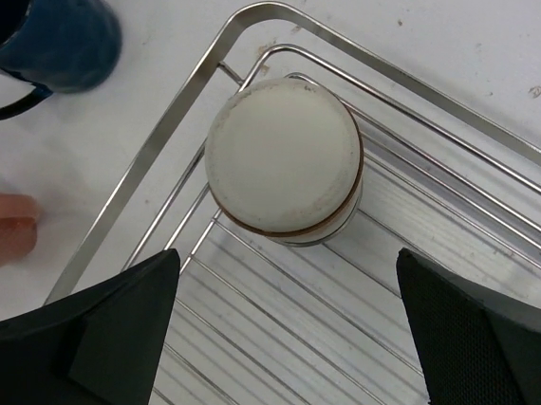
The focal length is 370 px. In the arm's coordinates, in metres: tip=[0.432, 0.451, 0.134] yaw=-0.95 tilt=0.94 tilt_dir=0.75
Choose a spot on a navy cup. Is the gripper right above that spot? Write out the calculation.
Navy cup: pixel (47, 34)
Spot straight below the gripper: (286, 241)
Gap right in the image ~ -0.153 m
Gap up in the image ~ 0.120 m
Image right, in the arm's axes = (cos(yaw), sin(yaw)) = (cos(-0.95), sin(-0.95)) = (0.582, -0.813)
Image up, in the arm's axes = (-sin(yaw), cos(yaw)) = (0.813, 0.582)
Move = gap right * image right + gap up * image up = -0.153 * (0.582, -0.813) + 0.120 * (0.813, 0.582) = (0.009, 0.194) m
New position = tip + move = (0.432, 0.451) + (0.009, 0.194) = (0.441, 0.645) m
Distance to move = sqrt(0.009**2 + 0.194**2) = 0.194 m
Lined up (within 0.02 m)? 0.194 >= 0.02, so no
